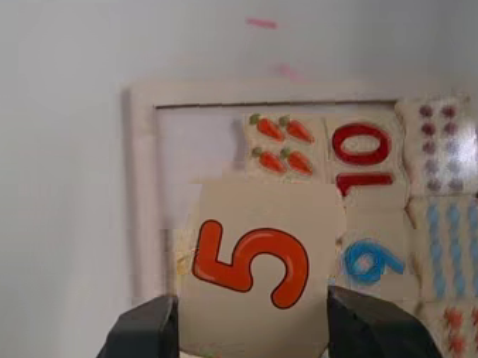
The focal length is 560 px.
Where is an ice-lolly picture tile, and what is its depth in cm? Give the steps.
Pixel: (443, 160)
Edge pixels: (433, 99), (447, 193)
Size in the image = sqrt((447 - 433)^2 + (193 - 99)^2) = 95 px
Actual size ≈ 3.4 cm
Distance from the camera = focal length * actual size / size in the image = 560 * 3.4 / 95 = 20.0 cm
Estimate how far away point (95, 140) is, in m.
0.18
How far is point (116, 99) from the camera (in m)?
0.19
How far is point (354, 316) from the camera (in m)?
0.09
